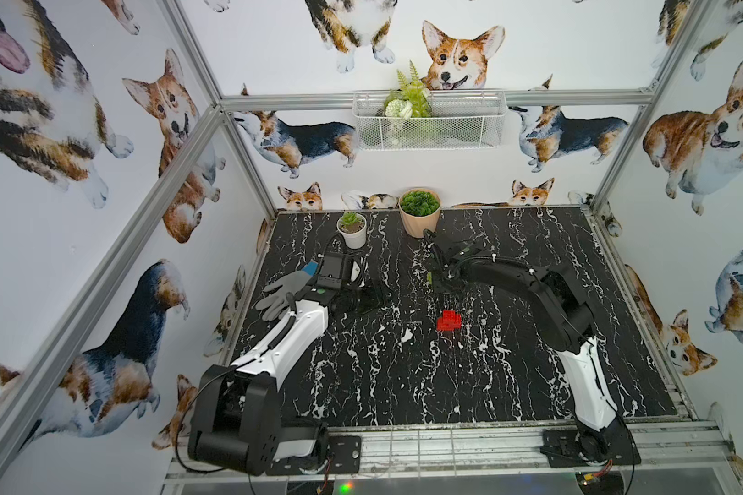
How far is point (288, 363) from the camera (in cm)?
50.5
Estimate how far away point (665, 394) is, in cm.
83.9
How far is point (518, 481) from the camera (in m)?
0.738
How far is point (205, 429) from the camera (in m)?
0.424
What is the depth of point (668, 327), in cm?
94.3
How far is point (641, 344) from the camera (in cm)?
91.7
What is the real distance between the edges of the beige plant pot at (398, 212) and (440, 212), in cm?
13.1
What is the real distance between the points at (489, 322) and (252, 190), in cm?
87.7
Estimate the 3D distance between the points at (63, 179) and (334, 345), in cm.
63.0
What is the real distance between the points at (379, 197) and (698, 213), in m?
0.942
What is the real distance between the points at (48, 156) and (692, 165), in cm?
128.2
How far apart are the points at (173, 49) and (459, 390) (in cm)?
105.4
